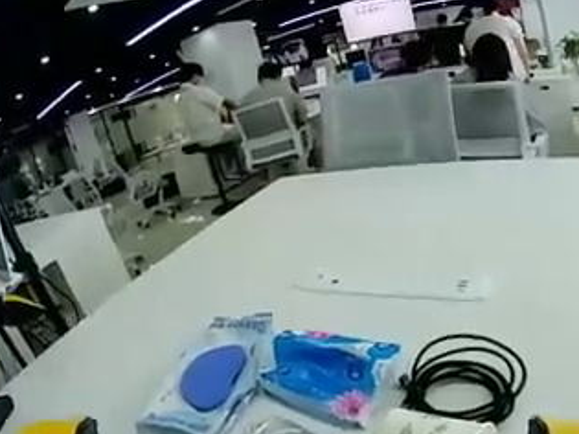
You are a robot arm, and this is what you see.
### Is point (460,177) further away from the camera than the flat white strip at (396,284)? Answer in JSON.
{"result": true}

### Is point (427,186) further away from the camera than point (317,251)? Answer in JSON.
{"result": true}

### Is point (515,293) further away from the camera than point (87,232)? Answer in JSON.
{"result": false}

### What is the Euclidean distance between the flat white strip at (396,284) and point (519,265), in mm? Answer in JSON.
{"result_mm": 190}

### From where this photo was taken, how far away is point (519,265), in mm? Answer in JSON.
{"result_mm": 499}

### How far does the camera sit from point (342,319), in mm? Answer in JSON.
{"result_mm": 518}

### What is the direct line distance between point (87,232) and point (317,251), in mm? Answer in JSON.
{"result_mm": 1883}

